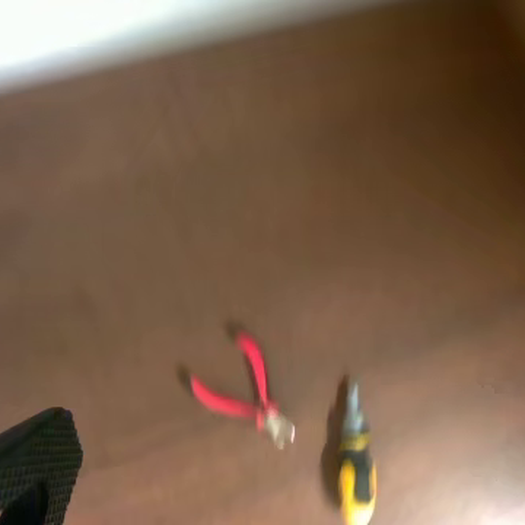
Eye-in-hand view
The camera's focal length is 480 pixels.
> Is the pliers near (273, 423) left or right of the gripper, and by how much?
0.031 m to the left.
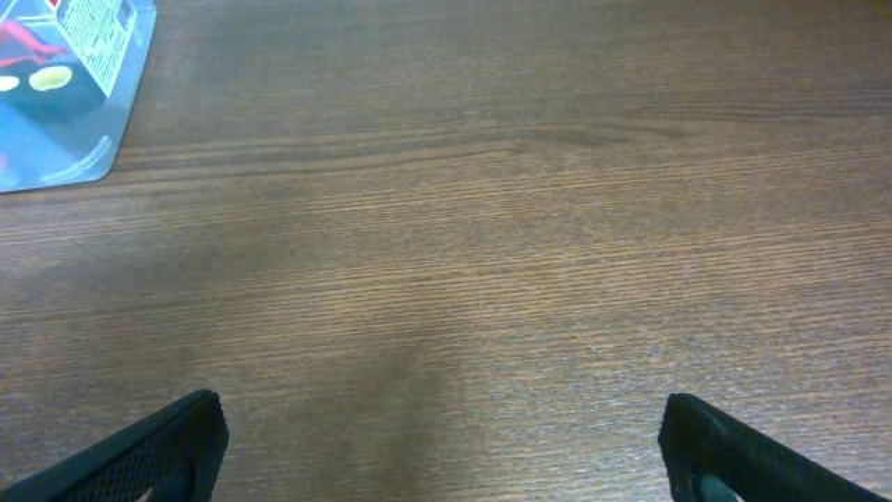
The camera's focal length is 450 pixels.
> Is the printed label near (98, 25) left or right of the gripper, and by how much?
0.189 m to the left.
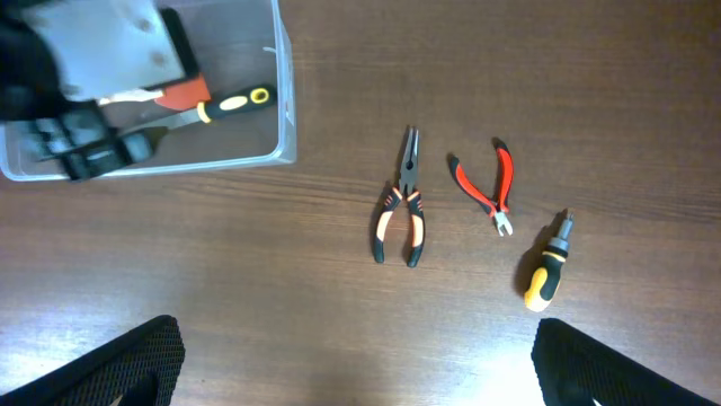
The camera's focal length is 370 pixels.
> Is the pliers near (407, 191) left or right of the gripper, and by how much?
0.058 m to the right.
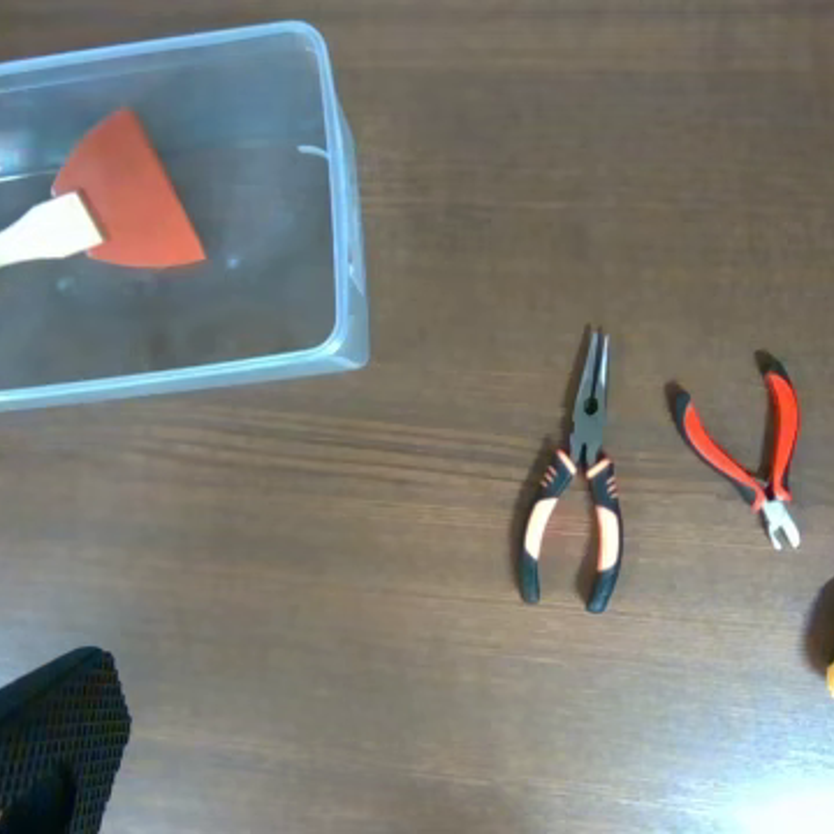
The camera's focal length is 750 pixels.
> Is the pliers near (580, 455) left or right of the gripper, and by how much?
0.056 m to the right.
